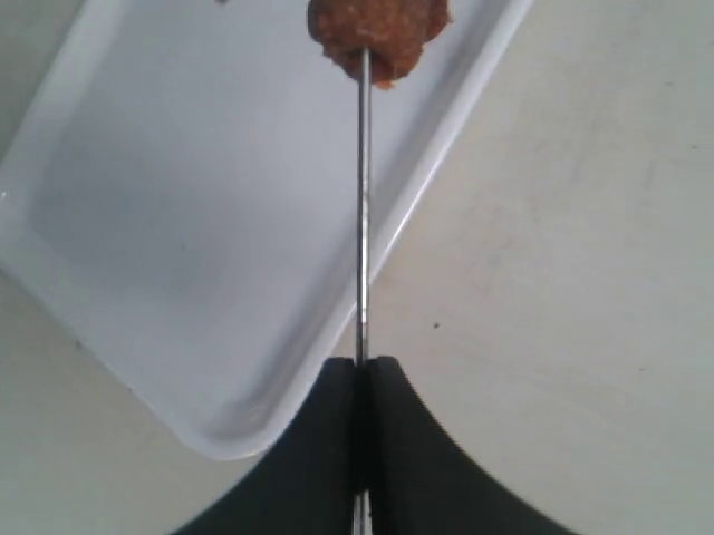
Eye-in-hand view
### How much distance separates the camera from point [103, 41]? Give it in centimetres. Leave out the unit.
26.0

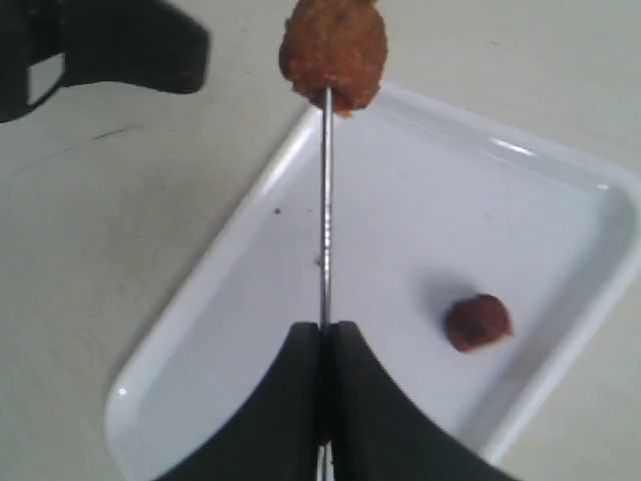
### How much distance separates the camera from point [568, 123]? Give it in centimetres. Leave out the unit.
22.9

